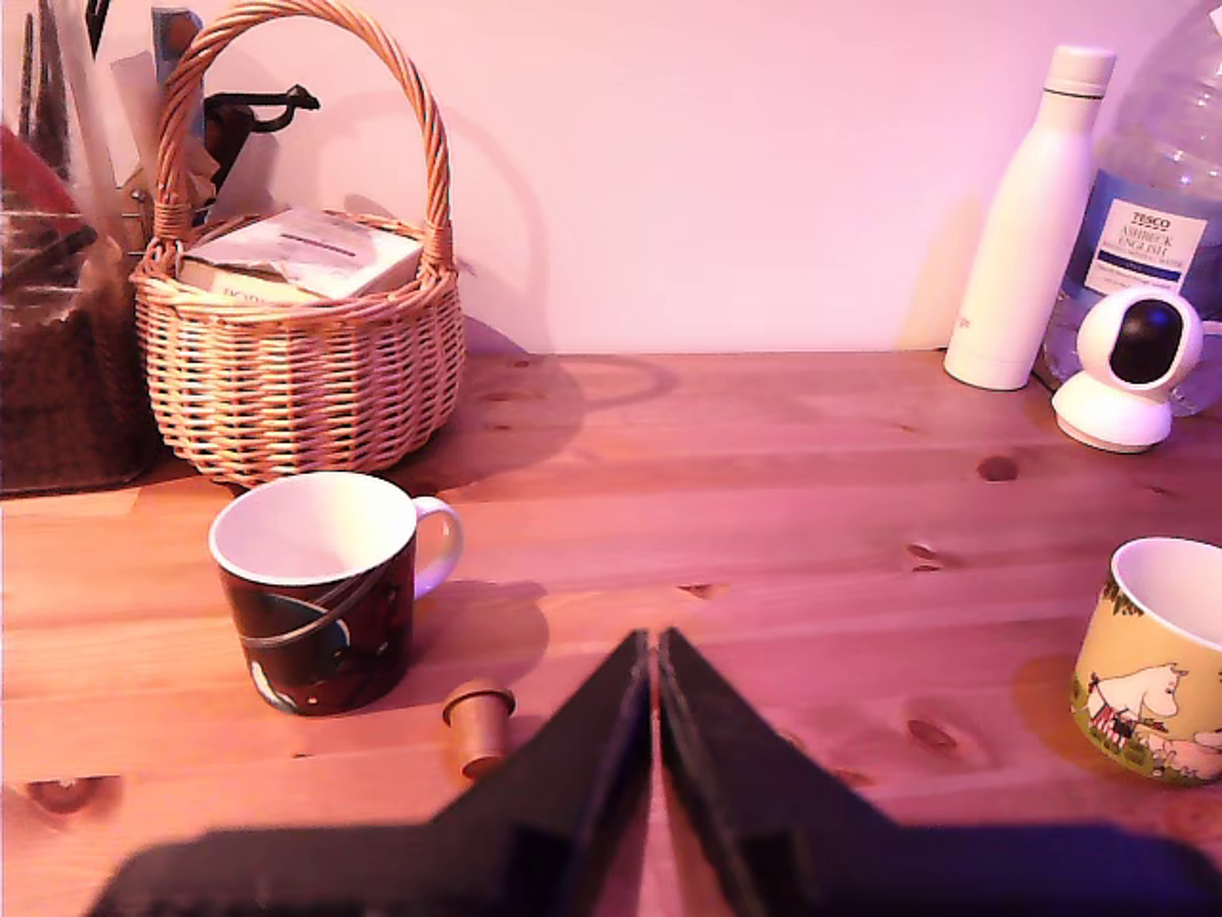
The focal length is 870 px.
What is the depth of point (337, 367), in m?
0.452
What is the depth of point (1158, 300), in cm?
57.5
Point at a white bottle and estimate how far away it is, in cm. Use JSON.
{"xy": [1026, 230], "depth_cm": 63.4}
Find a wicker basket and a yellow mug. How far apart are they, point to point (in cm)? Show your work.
Wicker basket: pixel (302, 362), depth ≈ 44.4 cm
Yellow mug: pixel (1156, 660), depth ≈ 34.8 cm
Difference in the image plane ≈ 39.6 cm
Depth difference = 44.4 - 34.8 = 9.6 cm
Straight-line distance = √(difference in the image plane² + depth difference²) = √(39.6² + 9.6²) = 40.7 cm
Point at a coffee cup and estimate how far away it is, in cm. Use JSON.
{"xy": [321, 589], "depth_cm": 32.9}
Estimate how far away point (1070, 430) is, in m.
0.638
